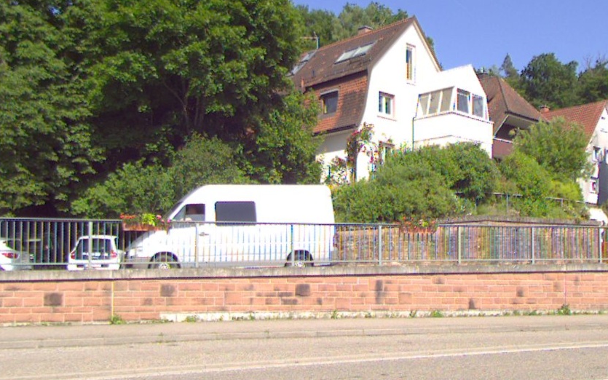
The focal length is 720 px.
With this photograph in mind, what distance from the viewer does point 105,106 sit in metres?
30.0

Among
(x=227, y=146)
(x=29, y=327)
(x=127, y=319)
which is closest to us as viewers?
(x=29, y=327)

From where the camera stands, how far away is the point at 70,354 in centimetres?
994

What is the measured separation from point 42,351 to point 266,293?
6687mm

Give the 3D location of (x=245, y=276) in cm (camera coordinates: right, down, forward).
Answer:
(-132, 190, 1624)

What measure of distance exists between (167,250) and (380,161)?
10.8 m

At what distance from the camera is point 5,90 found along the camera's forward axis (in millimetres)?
26811

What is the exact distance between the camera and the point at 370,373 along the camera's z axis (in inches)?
353

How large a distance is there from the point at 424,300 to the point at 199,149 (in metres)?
9.82

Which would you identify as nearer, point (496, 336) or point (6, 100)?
point (496, 336)

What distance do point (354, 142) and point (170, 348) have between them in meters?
19.2

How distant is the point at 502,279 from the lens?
18744mm

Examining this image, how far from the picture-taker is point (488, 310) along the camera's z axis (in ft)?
57.9

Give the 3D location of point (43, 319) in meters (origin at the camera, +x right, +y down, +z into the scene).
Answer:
(-5.18, 2.46, 14.19)

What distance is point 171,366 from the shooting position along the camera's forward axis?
372 inches

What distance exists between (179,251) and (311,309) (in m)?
3.34

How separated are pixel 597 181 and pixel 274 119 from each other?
4234 centimetres

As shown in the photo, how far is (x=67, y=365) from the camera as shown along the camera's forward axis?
361 inches

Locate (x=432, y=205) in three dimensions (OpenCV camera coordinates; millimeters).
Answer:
(4652, 545, 25858)

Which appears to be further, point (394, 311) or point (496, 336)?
point (394, 311)

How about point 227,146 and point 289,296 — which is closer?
point 289,296

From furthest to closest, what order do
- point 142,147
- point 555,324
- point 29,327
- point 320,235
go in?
point 142,147 → point 320,235 → point 555,324 → point 29,327

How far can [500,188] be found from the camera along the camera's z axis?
28815 millimetres
